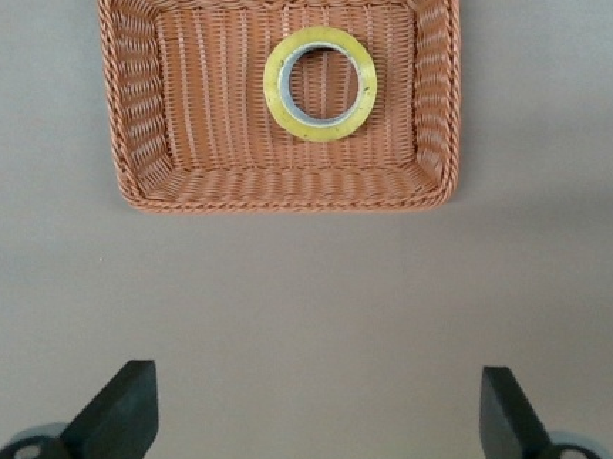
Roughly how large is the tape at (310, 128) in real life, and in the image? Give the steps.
Actual size ≈ 11.1 cm
Edge pixels: (320, 26), (320, 141)
Size in pixels = 141 − 26 = 115 px
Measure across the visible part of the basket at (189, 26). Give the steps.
Actual size ≈ 34.3 cm
Edge pixels: (107, 87), (458, 82)
Size in pixels = √((458 − 107)² + (87 − 82)²) = 351 px
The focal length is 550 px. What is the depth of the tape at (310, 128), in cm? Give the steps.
Distance from the camera = focal length × actual size / size in pixels = 550 × 11.1 / 115 = 53.1 cm
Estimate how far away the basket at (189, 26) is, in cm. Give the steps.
Distance from the camera = focal length × actual size / size in pixels = 550 × 34.3 / 351 = 53.7 cm
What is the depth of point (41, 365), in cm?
65.6
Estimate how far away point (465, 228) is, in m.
0.627
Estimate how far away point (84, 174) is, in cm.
61.4
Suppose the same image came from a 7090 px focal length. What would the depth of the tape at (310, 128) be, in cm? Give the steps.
Distance from the camera = focal length × actual size / size in pixels = 7090 × 11.1 / 115 = 684.3 cm
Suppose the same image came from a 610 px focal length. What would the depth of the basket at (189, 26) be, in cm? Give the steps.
Distance from the camera = focal length × actual size / size in pixels = 610 × 34.3 / 351 = 59.6 cm
